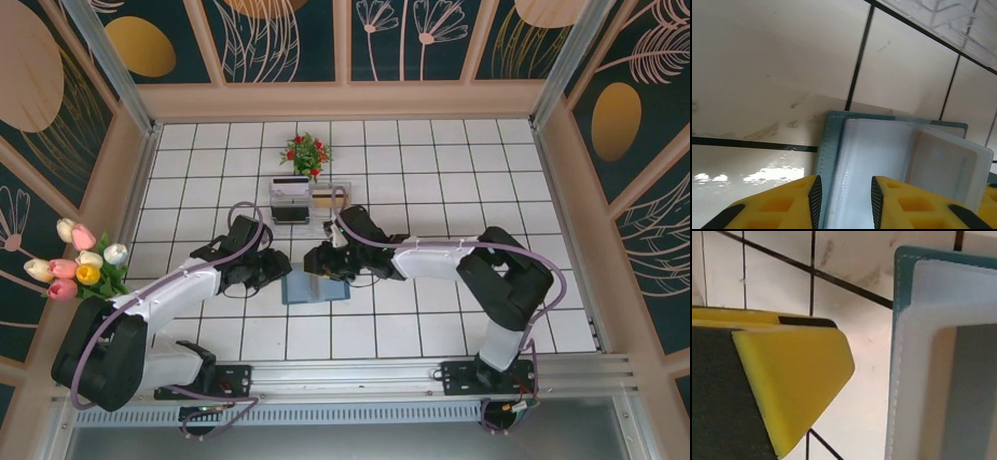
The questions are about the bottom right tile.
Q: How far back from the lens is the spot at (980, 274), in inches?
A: The camera sees the spot at (980, 274) at a depth of 5.3 inches.
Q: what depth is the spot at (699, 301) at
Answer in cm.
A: In this image, the depth of the spot at (699, 301) is roughly 42.1 centimetres.
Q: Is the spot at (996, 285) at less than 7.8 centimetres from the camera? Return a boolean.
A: False
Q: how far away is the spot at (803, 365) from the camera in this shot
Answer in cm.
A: From the lens, the spot at (803, 365) is about 11.8 centimetres away.
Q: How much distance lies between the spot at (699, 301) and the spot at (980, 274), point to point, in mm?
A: The segment joining the spot at (699, 301) and the spot at (980, 274) has a length of 342 millimetres.
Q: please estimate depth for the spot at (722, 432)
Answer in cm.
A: The z-distance from the camera to the spot at (722, 432) is 10.7 centimetres.
